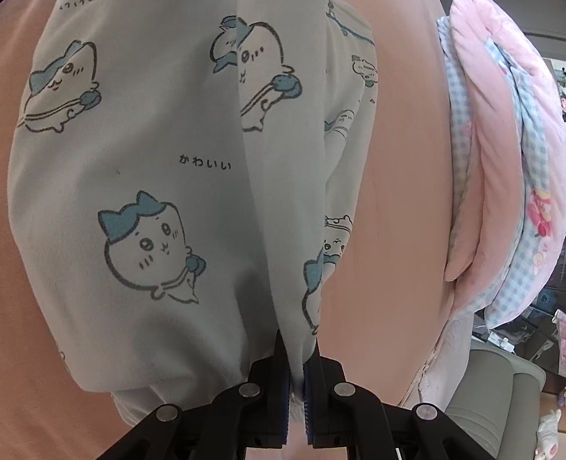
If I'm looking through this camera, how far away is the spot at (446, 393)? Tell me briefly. Roughly 63.2 cm from the viewpoint.
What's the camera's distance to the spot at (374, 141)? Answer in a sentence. It's about 25.6 cm away.
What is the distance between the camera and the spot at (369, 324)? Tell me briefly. Looks like 27.6 cm.
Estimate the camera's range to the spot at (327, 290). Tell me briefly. Roughly 21.1 cm from the viewpoint.
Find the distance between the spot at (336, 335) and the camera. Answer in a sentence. The spot at (336, 335) sits about 22.8 cm away.
